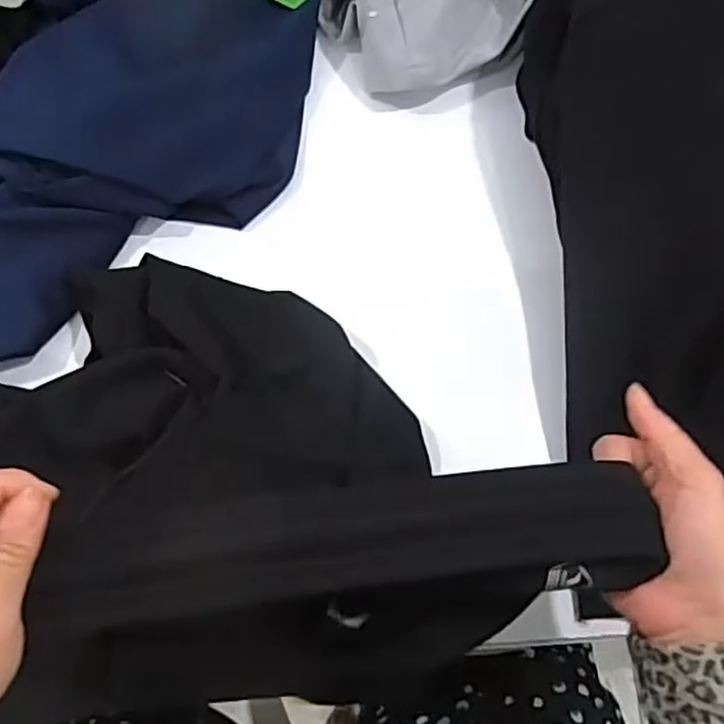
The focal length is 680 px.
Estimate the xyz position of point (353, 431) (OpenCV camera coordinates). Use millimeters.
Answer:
(-7, 44, 451)

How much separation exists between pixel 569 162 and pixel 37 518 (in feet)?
1.362

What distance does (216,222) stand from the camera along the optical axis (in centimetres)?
54.0

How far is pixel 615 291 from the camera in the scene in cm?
45.6

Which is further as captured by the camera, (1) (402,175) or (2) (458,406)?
(1) (402,175)

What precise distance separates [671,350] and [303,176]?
307mm

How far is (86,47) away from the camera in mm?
488

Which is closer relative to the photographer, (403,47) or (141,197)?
(141,197)

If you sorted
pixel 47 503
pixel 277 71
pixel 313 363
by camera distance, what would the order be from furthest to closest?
pixel 277 71, pixel 313 363, pixel 47 503

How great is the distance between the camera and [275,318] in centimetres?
48.7

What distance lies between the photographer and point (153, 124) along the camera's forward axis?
0.500 meters

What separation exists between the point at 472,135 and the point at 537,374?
0.727 feet

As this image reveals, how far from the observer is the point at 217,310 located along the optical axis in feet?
1.558

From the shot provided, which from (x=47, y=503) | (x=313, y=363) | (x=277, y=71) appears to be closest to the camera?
(x=47, y=503)

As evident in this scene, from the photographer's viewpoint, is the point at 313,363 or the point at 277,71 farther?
the point at 277,71

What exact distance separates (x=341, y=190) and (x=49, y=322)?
10.05 inches

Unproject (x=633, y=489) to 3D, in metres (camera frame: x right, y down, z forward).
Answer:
(0.138, 0.064, 0.372)

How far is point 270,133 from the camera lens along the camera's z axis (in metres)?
0.551

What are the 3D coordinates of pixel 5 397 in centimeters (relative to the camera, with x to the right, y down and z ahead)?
(-24.5, 2.4, 45.0)

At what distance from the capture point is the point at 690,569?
0.351 m

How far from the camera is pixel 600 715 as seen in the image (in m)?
0.515

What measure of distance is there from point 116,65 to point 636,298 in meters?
0.405

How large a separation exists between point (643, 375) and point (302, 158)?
1.029 feet
